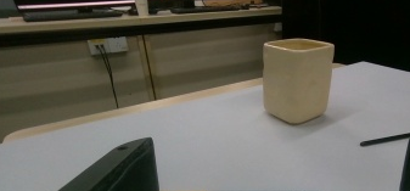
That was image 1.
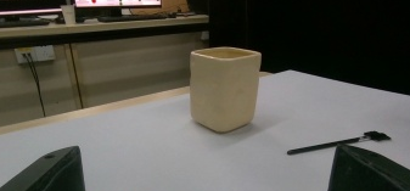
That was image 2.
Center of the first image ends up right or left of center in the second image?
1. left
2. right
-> 1
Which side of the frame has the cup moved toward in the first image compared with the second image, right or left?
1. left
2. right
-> 2
